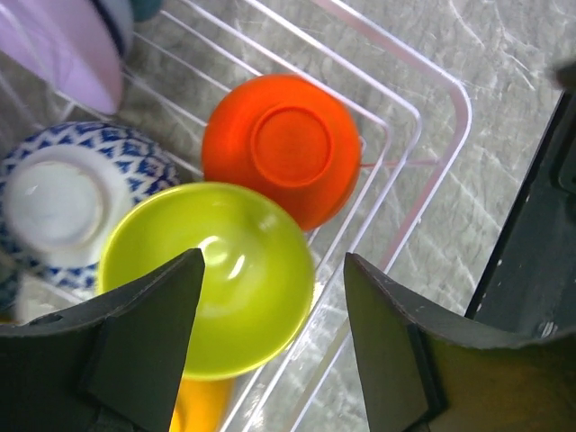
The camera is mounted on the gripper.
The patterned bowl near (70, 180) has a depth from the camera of 19 centimeters.
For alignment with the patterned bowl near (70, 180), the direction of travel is left.
